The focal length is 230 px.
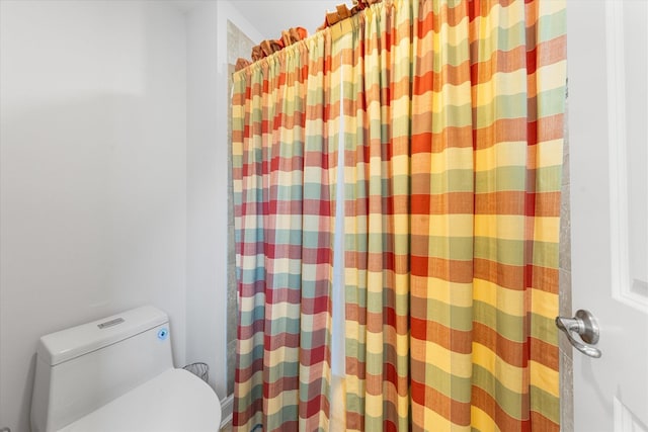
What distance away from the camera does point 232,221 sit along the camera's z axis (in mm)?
1329

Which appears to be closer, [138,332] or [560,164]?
[560,164]

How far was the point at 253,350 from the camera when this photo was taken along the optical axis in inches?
46.6

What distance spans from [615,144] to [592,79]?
137mm

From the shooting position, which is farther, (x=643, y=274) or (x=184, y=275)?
(x=184, y=275)

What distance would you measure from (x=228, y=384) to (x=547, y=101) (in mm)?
1798

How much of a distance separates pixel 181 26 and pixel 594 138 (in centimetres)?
186

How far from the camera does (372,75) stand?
2.73 feet

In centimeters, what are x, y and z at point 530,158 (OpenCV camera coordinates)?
(55, -15, 62)

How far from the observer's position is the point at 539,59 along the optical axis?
592 millimetres

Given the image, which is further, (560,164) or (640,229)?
(560,164)

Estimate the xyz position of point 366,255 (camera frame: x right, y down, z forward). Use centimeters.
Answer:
(16, 15, 86)

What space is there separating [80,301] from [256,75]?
129cm

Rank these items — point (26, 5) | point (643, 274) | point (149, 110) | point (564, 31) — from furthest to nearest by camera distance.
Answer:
1. point (149, 110)
2. point (26, 5)
3. point (564, 31)
4. point (643, 274)

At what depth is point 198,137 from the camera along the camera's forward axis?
51.4 inches

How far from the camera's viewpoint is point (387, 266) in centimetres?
85

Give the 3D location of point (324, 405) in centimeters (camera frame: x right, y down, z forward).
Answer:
(0, 80, 97)

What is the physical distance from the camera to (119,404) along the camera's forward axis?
2.89 ft

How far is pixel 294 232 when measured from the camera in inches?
40.7

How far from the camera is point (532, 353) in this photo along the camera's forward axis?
602 millimetres

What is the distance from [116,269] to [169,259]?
0.23 metres

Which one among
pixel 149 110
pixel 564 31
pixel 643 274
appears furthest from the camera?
pixel 149 110

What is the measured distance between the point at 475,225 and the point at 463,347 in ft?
1.15
